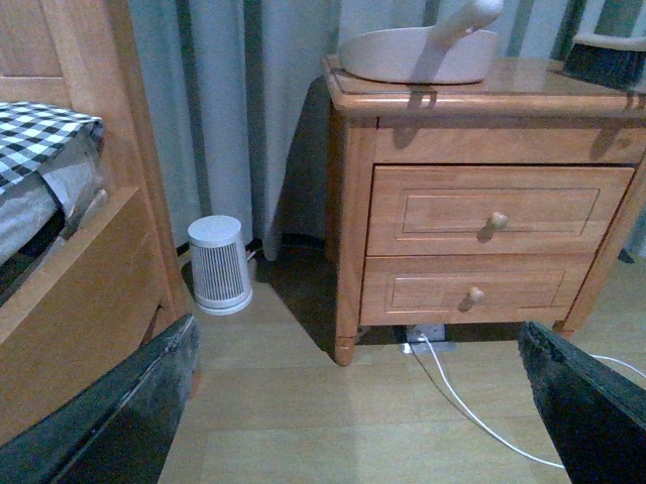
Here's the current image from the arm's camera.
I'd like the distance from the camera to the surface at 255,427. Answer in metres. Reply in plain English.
0.666m, roughly.
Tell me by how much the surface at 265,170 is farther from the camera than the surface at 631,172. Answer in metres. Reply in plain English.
It's 0.308m deeper.
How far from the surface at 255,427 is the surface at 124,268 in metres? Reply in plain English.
My estimate is 0.368m.
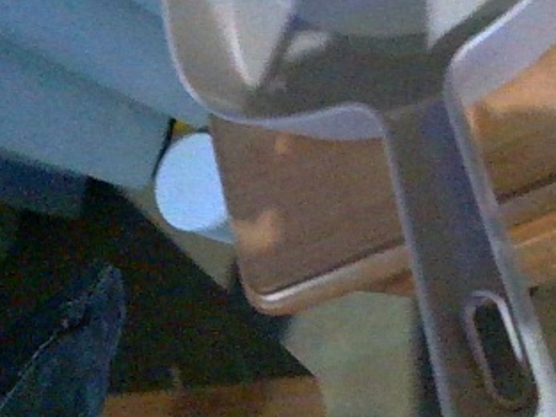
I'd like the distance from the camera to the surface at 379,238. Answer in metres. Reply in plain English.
0.313m, roughly.
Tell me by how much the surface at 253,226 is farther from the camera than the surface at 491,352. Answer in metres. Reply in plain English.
It's 0.136m deeper.
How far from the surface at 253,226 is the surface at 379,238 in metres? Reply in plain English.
My estimate is 0.068m.
